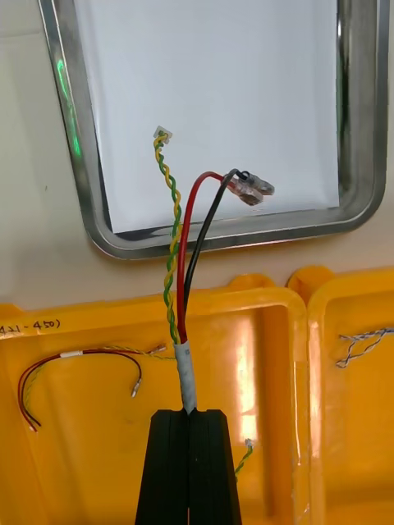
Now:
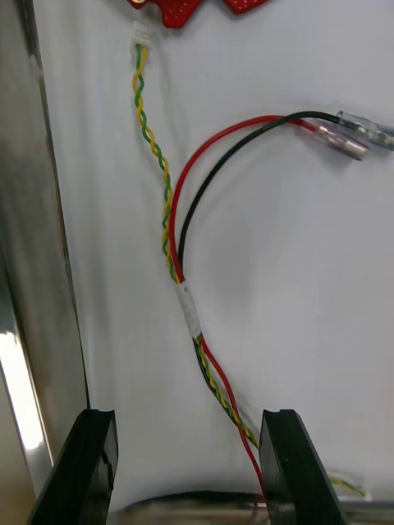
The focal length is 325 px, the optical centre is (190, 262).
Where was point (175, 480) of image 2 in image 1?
[149, 218]
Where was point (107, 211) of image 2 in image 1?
[104, 61]
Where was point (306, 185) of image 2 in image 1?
[188, 43]
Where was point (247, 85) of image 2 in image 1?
[158, 1]
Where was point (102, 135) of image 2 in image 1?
[100, 26]
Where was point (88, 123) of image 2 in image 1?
[94, 21]
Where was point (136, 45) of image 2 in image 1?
out of view
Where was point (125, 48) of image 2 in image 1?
out of view
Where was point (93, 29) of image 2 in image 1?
out of view
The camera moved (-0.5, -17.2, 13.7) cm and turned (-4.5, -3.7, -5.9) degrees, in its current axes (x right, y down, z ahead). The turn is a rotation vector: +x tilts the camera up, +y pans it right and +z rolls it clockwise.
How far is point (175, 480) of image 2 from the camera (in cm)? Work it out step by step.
In image 1: (149, 218)
Lens distortion: small
Corrected for the turn = (149, 218) rotated by (4.5, 3.7, 5.9) degrees = (176, 189)
Parallax in y = 189 - 480 = -291 px
Pixels from centre = 189 - 262 = -73 px
Depth = (focal length · move down - pixels from centre · move ahead) / parallax = (325 · (-17.2) - (-73) · 13.7) / (-291) = (-5590 - (-1000.1)) / (-291) = -4589.9 / (-291) = 15.8 cm
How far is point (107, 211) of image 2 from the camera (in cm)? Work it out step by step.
In image 1: (104, 61)
Lens distortion: small
Corrected for the turn = (104, 61) rotated by (4.5, 3.7, 5.9) degrees = (145, 20)
Parallax in y = 20 - 211 = -191 px
Pixels from centre = 20 - 262 = -242 px
Depth = (focal length · move down - pixels from centre · move ahead) / parallax = (325 · (-17.2) - (-242) · 13.7) / (-191) = (-5590 - (-3315.4)) / (-191) = -2274.6 / (-191) = 11.9 cm
